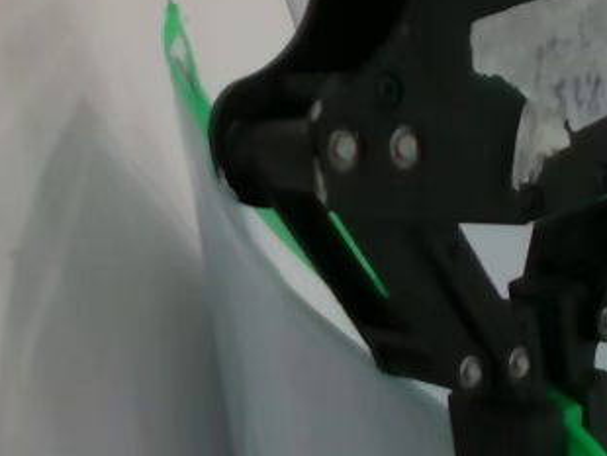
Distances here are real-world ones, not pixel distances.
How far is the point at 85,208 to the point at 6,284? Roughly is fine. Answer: 5 cm.
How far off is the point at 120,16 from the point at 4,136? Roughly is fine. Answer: 10 cm.
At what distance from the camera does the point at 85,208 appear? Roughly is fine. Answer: 38 cm.
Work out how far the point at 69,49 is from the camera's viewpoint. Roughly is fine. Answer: 41 cm.
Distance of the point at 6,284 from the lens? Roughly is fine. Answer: 34 cm.
